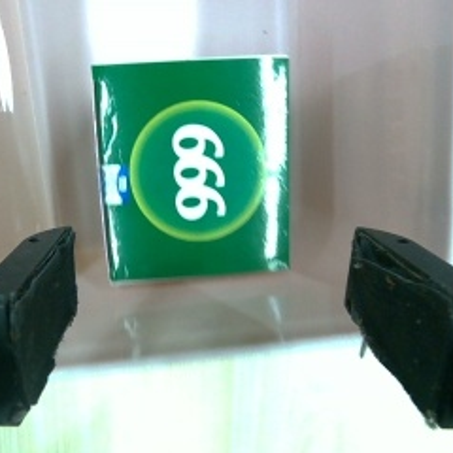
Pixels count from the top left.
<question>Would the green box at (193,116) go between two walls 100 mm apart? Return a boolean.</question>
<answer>true</answer>
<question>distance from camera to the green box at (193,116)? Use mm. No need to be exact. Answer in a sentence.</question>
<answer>From the lens, the green box at (193,116) is about 154 mm away.</answer>
